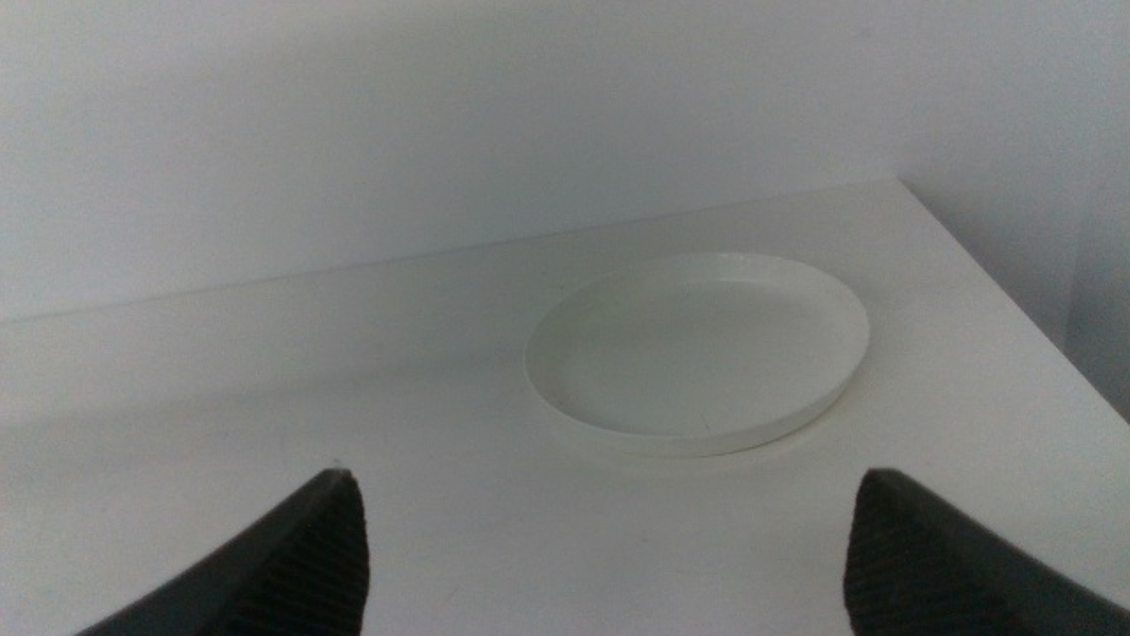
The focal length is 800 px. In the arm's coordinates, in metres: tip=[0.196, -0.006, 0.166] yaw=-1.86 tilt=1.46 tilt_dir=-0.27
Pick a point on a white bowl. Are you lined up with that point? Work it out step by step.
White bowl: at (696, 347)
Going straight down, the gripper lands: below the image
Error right in the image ≈ 0.043 m
Error up in the image ≈ 0.306 m
Image right, in the arm's axes = (cos(yaw), sin(yaw)) = (cos(-1.86), sin(-1.86)) = (-0.285, -0.958)
Image up, in the arm's axes = (-sin(yaw), cos(yaw)) = (0.958, -0.285)
Move = error right × image right + error up × image up = 0.043 × (-0.285, -0.958) + 0.306 × (0.958, -0.285) = (0.281, -0.128) m
New position = tip + move = (0.196, -0.006) + (0.281, -0.128) = (0.477, -0.134) m
Length of the move = √(0.281² + (-0.128)²) = 0.309 m
Lined up (within 0.02 m)? 0.309 ≥ 0.02, so no
